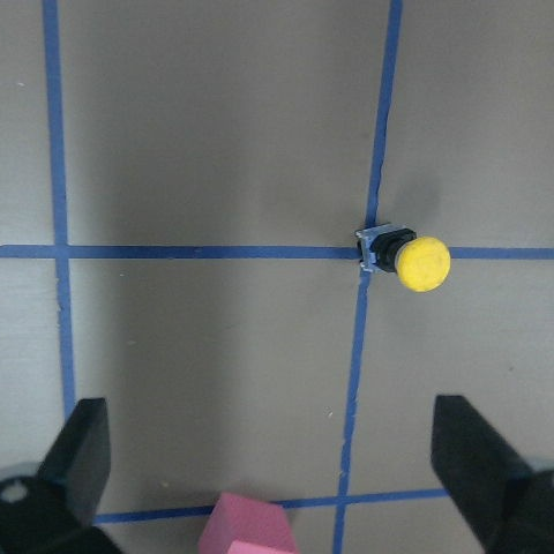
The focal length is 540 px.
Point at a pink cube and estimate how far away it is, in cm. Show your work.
Location: (246, 525)
Opposite edges: (208, 523), (287, 523)
Size in the image = 287 - 208 = 79 px
Physical size ≈ 7.0 cm
Distance from the camera = focal length * physical size / size in the image = 540 * 7.0 / 79 = 47.8 cm
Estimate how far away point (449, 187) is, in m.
0.438
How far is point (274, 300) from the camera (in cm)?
44.1
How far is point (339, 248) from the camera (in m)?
0.437
